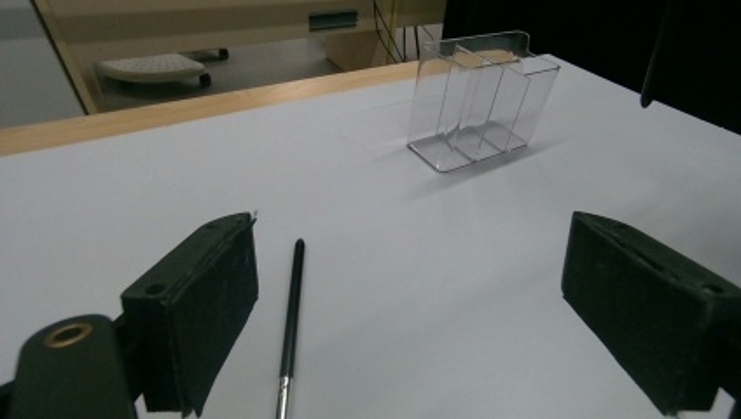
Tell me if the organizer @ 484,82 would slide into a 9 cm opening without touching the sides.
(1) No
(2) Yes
1
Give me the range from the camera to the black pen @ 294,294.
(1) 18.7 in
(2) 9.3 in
2
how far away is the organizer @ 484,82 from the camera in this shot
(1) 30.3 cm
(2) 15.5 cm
1
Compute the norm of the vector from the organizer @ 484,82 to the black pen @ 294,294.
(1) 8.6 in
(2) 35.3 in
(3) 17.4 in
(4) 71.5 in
1
